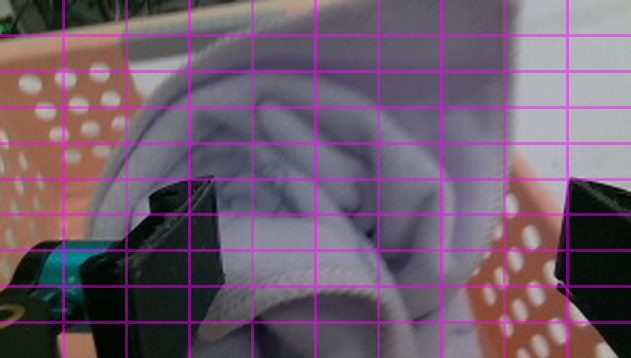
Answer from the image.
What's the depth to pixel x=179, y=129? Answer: 13.0 centimetres.
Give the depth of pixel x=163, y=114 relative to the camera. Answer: 13.3 centimetres.
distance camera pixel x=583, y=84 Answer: 32.8 centimetres.
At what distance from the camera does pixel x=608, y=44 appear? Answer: 36.1 centimetres.
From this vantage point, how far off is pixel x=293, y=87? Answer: 13.7 centimetres.
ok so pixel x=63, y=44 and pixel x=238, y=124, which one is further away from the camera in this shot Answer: Pixel x=63, y=44.
